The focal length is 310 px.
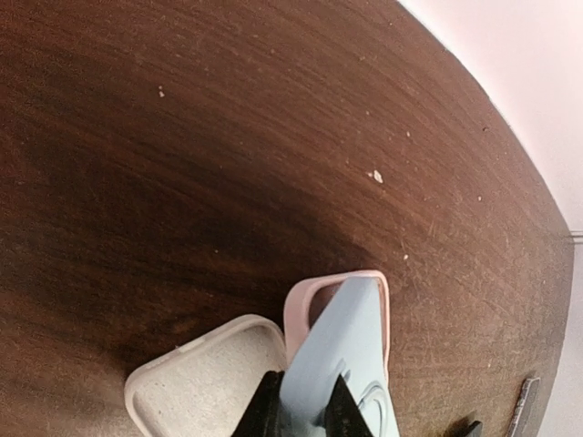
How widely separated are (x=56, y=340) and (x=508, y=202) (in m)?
0.396

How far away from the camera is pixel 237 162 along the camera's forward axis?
13.4cm

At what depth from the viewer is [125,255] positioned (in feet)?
0.355

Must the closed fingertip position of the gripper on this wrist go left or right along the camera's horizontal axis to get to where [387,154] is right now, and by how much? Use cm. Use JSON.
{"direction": "right", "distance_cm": 5.4}

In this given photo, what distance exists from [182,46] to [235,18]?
36mm

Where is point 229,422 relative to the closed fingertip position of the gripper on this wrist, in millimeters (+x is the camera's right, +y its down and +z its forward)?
(-34, 37, 27)

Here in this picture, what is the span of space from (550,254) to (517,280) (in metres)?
0.193

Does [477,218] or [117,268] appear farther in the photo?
[477,218]

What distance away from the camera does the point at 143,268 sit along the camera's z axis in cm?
11.2

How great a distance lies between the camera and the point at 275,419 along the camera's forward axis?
0.210 feet

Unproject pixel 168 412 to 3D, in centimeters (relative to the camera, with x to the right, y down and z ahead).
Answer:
(-5.6, 7.9, 10.7)

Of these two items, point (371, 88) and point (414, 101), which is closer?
point (371, 88)

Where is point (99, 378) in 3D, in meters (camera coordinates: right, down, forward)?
(-0.082, 0.062, 0.098)

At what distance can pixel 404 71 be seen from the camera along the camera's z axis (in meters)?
0.202

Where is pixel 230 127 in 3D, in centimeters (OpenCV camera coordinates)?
(-3.2, -4.6, 13.3)

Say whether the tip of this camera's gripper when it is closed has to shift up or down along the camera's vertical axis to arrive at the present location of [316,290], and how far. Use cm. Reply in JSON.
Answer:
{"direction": "up", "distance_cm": 2.3}

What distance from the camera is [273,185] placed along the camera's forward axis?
143 millimetres

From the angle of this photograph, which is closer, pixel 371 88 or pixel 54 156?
pixel 54 156

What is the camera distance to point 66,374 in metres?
0.090

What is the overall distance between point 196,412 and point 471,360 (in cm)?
24.7

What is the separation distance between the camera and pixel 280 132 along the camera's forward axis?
146mm

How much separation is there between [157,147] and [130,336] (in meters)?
0.079

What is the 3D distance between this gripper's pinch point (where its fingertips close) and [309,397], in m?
0.025

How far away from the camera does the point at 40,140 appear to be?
0.294ft

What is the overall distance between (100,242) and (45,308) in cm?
3.7

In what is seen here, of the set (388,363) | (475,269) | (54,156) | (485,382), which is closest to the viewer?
(54,156)

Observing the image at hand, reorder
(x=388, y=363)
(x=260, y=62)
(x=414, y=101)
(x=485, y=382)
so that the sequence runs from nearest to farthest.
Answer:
1. (x=260, y=62)
2. (x=388, y=363)
3. (x=414, y=101)
4. (x=485, y=382)
